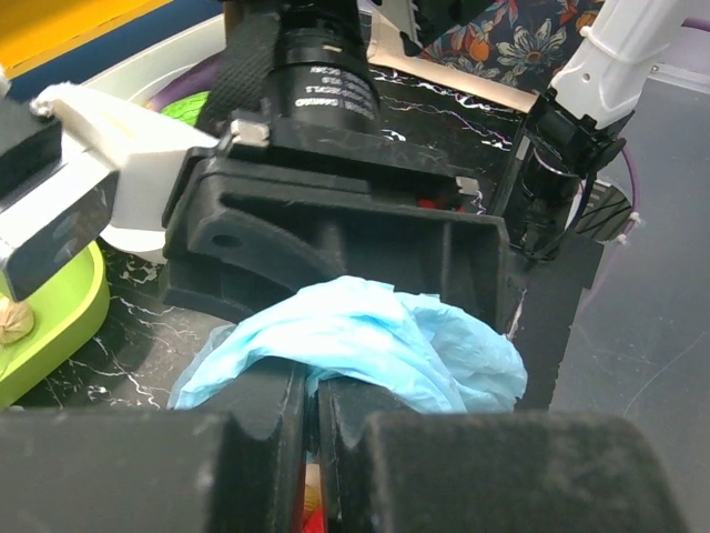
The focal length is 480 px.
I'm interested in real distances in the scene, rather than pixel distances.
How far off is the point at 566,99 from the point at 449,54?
0.786ft

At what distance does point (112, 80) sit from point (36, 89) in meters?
0.088

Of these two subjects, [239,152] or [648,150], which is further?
[648,150]

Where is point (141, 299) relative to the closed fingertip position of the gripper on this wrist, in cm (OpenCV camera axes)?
(-22.3, 1.7, 36.4)

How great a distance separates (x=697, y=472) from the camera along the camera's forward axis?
1.486 feet

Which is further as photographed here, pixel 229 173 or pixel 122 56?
pixel 122 56

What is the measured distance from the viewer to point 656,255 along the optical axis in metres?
0.560

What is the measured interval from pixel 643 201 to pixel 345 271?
0.582 metres

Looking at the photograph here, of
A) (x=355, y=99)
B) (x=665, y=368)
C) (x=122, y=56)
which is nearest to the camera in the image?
(x=355, y=99)

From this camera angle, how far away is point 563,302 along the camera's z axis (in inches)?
20.81

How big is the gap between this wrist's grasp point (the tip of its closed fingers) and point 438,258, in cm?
4.5

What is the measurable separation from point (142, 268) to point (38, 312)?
0.119m

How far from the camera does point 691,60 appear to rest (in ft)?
2.252

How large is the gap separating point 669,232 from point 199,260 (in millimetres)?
590

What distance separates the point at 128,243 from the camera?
45.7cm

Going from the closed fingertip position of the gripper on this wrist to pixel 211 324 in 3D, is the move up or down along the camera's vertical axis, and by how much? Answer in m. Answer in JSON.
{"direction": "down", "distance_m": 0.043}

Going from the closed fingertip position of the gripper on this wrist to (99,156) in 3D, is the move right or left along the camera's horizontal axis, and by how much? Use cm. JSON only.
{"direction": "left", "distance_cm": 5.7}

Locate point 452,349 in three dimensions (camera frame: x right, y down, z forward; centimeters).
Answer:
(2.3, 2.0, 11.7)

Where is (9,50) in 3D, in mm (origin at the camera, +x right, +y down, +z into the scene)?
(-379, -237, 495)

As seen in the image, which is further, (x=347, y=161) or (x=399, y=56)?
(x=399, y=56)

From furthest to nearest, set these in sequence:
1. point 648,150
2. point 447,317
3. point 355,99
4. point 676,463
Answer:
point 648,150, point 676,463, point 355,99, point 447,317

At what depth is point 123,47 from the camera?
1.890ft

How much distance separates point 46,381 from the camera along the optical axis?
1.527 feet

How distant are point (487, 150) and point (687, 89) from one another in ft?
1.007

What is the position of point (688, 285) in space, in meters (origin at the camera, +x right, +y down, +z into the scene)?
(0.361, 0.021, 0.544)

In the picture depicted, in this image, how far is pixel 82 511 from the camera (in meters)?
0.028

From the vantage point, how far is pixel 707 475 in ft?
1.482
